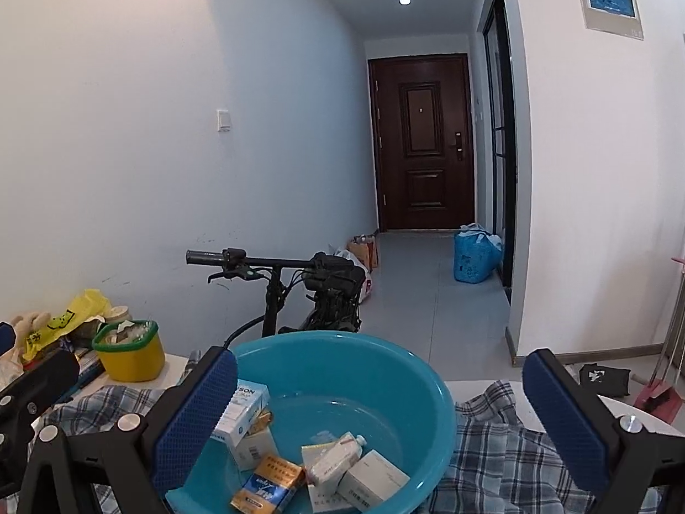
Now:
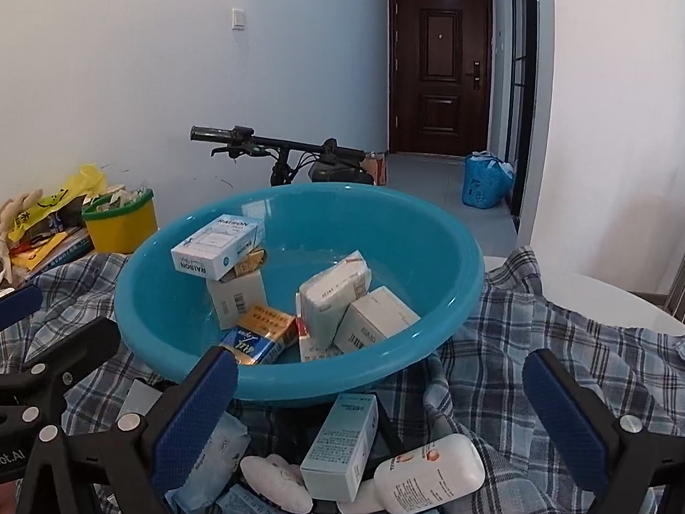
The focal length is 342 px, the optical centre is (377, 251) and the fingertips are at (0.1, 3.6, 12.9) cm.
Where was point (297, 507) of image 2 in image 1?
out of view
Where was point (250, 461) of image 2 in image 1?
out of view
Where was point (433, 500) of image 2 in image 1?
out of view
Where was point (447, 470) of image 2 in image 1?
out of view
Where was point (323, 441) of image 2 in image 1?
out of view
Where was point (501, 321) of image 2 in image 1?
[479, 453]
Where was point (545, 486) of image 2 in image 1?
out of view
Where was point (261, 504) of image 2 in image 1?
out of view
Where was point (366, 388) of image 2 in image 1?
out of view
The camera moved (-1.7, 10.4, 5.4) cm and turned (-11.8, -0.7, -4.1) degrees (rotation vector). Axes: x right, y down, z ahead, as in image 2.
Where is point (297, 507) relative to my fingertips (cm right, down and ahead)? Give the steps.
Same point in image 1: out of view, so can't triangulate
Estimated depth ≈ 14.4 cm
Right of the camera ≈ -4.4 cm
Down from the camera ≈ 14.0 cm
From the fingertips = (right, down, depth) - fingertips = (-4.4, 14.0, 14.4) - (0.1, 3.6, 12.9) = (-4.5, 10.4, 1.5) cm
Between the fingers? no
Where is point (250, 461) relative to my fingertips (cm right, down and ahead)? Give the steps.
Same point in image 1: out of view, so can't triangulate
Estimated depth ≈ 15.6 cm
Right of the camera ≈ -7.1 cm
Down from the camera ≈ 11.9 cm
From the fingertips = (right, down, depth) - fingertips = (-7.1, 11.9, 15.6) - (0.1, 3.6, 12.9) = (-7.2, 8.3, 2.7) cm
Between the fingers? no
